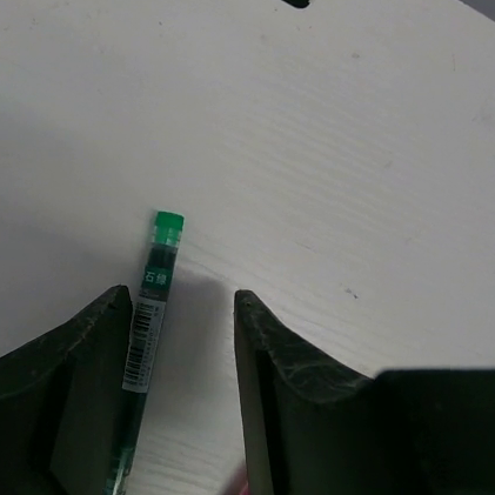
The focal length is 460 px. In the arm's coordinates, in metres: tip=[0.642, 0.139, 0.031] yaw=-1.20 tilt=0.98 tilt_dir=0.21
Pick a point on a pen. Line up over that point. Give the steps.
Pen: at (167, 226)
Spot straight below the gripper: (176, 299)
Offset right in the picture: about -0.004 m
Offset up in the picture: about 0.024 m
Picture right, in the arm's axes = (cos(yaw), sin(yaw)) = (cos(-1.20), sin(-1.20)) = (0.362, -0.932)
Picture up, in the arm's axes = (-sin(yaw), cos(yaw)) = (0.932, 0.362)
Move = offset right * picture right + offset up * picture up = -0.004 * (0.362, -0.932) + 0.024 * (0.932, 0.362) = (0.021, 0.012) m
Goal = tip + move = (0.642, 0.139) + (0.021, 0.012) = (0.663, 0.151) m
Distance to move = sqrt(0.021^2 + 0.012^2) = 0.024 m
Lined up before moving (within 0.02 m)? 0.024 >= 0.02, so no
